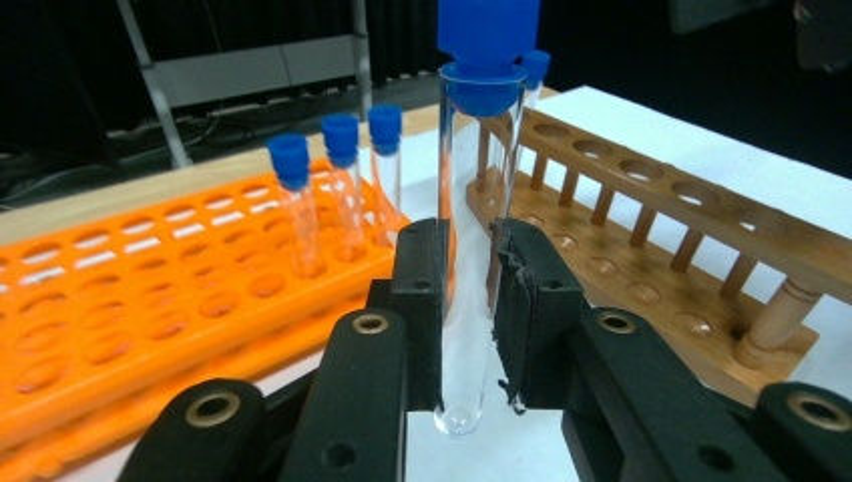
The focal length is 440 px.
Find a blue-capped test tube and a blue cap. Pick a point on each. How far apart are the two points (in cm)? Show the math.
Blue-capped test tube: pixel (386, 115), depth ≈ 19.8 cm
Blue cap: pixel (288, 145), depth ≈ 17.9 cm
Offset in the image plane ≈ 4.3 cm
Depth offset = 19.8 - 17.9 = 1.9 cm
Total distance = sqrt(offset in the image plane^2 + depth offset^2) = sqrt(4.3^2 + 1.9^2) = 4.7 cm
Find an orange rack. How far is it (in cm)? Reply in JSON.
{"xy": [157, 302], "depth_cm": 20.3}
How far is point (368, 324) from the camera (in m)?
0.07
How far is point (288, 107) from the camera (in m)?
2.12
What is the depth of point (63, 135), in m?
1.40
